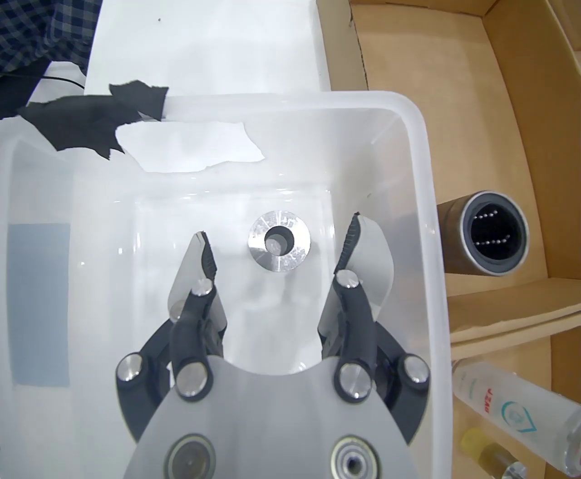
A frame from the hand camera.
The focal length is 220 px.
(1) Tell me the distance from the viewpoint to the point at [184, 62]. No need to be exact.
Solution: 20 centimeters
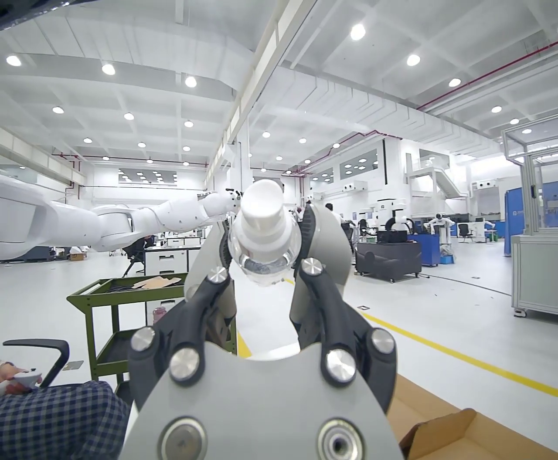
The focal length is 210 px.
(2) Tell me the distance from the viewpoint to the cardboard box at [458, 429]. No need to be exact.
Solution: 35 centimeters
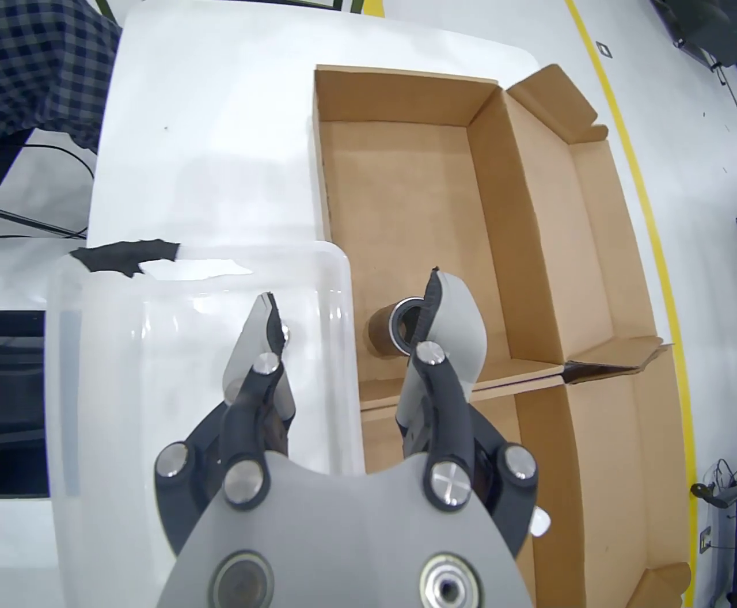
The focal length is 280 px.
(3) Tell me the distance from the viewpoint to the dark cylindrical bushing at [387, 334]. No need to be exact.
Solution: 23 centimeters
